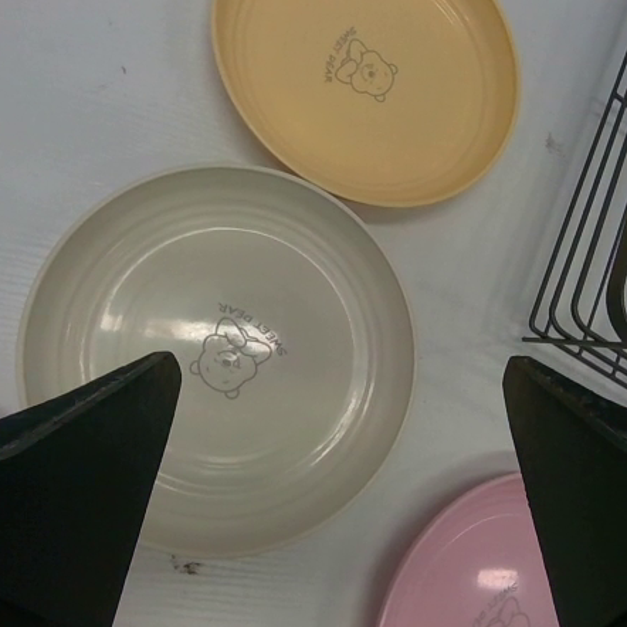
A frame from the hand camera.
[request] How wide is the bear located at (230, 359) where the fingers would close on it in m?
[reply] roughly 0.033 m
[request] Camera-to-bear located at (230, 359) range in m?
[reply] roughly 0.298 m
